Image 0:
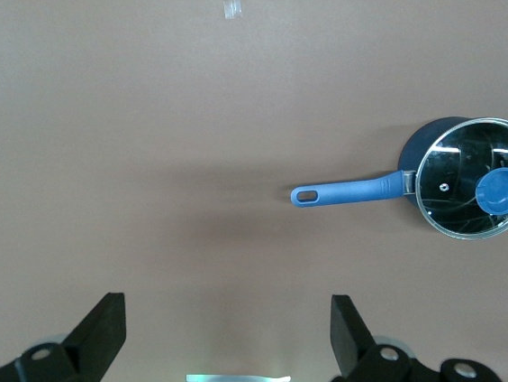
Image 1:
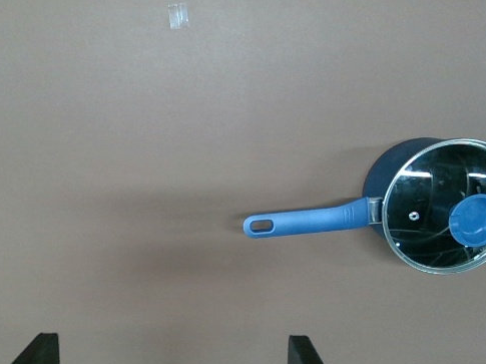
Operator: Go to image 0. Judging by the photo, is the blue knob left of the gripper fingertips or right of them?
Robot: right
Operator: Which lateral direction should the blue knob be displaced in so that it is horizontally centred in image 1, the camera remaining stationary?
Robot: left
